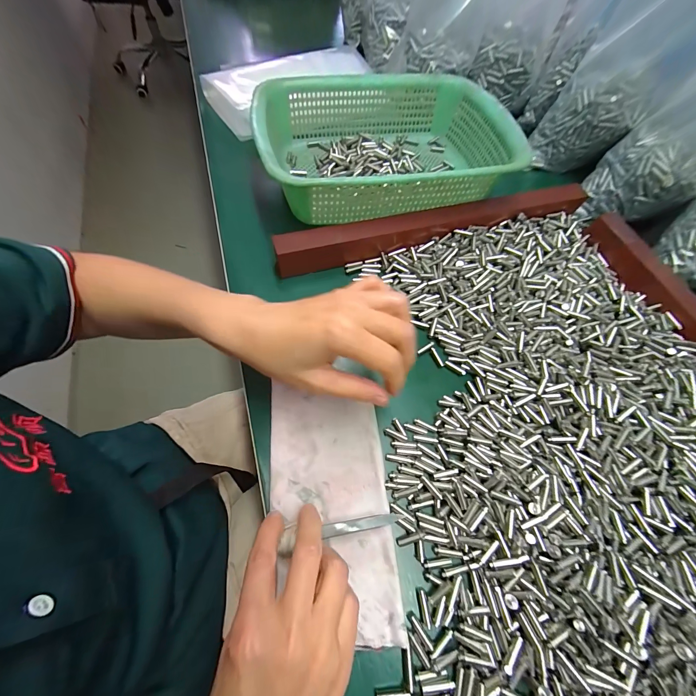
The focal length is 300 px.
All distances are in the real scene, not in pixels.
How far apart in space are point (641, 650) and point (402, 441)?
7.62 inches

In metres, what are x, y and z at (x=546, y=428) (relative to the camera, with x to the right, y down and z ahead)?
(0.176, 0.071, 0.269)

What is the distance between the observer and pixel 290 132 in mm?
418

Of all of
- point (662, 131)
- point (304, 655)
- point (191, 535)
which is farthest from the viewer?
point (662, 131)

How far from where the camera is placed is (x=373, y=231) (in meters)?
0.32

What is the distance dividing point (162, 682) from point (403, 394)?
0.32m

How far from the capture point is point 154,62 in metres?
1.61

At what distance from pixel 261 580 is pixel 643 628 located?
9.55 inches

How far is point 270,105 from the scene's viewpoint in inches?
14.81

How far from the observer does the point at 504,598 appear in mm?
208

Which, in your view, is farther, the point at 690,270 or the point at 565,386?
the point at 690,270

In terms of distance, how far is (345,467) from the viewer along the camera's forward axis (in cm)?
24.7

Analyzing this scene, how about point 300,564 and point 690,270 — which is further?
point 690,270

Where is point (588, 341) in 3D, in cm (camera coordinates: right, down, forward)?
(24.2, -0.7, 30.6)

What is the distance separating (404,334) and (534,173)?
0.45 metres

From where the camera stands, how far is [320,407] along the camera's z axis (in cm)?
26.9

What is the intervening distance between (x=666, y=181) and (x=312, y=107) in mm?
437

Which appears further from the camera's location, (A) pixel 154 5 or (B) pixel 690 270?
(A) pixel 154 5

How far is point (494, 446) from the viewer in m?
0.26

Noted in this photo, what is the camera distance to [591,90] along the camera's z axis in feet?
1.26

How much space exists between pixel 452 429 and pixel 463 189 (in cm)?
26.5

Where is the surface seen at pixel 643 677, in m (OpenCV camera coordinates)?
(0.184, 0.205, 0.189)

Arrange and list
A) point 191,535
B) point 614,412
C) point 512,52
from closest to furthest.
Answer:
1. point 614,412
2. point 191,535
3. point 512,52
